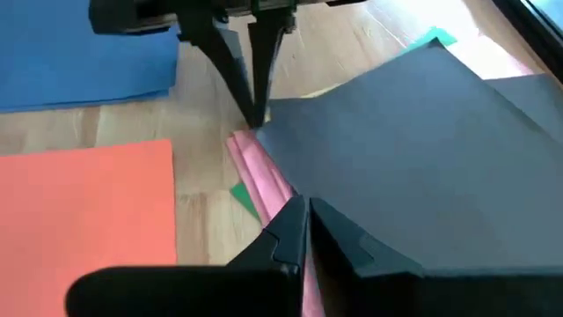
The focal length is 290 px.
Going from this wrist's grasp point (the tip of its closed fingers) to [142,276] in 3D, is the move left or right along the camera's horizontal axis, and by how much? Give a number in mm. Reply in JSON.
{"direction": "left", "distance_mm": 27}

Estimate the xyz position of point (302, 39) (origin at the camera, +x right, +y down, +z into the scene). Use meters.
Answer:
(0.021, -0.122, 0.289)

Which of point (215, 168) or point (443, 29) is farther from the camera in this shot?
point (443, 29)

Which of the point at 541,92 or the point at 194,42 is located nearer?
the point at 194,42

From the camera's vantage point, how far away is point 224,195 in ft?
0.652

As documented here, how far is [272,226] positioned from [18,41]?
299 mm

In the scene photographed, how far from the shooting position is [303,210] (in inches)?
3.54

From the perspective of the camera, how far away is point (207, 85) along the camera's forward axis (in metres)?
0.244

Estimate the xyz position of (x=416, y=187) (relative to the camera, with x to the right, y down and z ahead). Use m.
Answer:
(0.104, 0.022, 0.219)

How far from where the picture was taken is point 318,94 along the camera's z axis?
0.833ft

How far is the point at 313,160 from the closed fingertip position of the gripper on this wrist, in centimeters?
11.2

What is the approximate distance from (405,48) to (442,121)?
3.79 inches

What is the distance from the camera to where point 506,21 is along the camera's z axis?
34.7cm

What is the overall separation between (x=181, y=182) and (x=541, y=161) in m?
0.301

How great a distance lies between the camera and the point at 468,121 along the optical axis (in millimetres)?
258

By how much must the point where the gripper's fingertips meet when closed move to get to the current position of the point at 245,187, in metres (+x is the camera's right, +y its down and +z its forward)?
(-0.036, 0.001, 0.094)

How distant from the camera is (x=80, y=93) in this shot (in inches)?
8.74

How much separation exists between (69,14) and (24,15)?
36 millimetres

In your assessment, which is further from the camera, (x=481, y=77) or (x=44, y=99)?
(x=481, y=77)

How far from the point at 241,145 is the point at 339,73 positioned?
4.88 inches

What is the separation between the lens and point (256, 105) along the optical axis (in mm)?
214

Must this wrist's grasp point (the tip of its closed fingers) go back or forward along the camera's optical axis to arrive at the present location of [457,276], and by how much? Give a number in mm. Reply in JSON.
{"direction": "back", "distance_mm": 75}

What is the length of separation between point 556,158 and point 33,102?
0.434m

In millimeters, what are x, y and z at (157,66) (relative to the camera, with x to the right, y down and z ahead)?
(-107, -81, 246)

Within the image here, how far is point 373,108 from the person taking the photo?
0.252 meters
